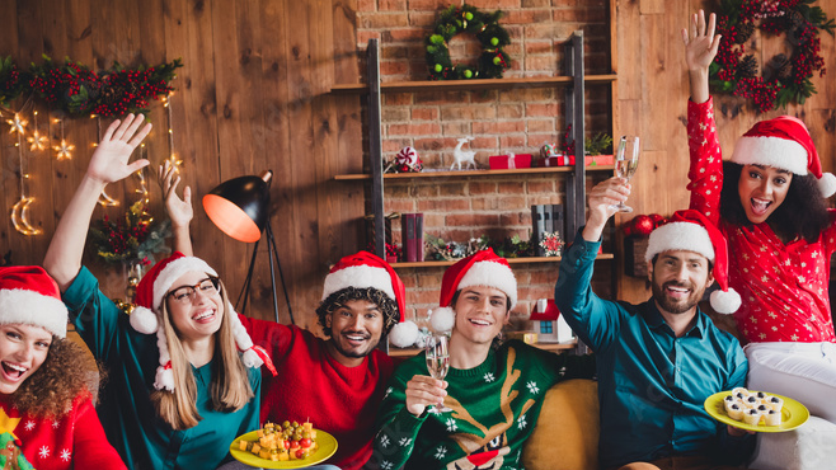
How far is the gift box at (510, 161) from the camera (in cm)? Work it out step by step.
Edges: (488, 162), (531, 160)
True span ≈ 21.3 cm
Span in pixels = √((531 - 488)² + (162 - 160)²) = 43 px
Focal length ≈ 880 px
Distance = focal length · true span / span in pixels = 880 · 21.3 / 43 = 435.9 cm
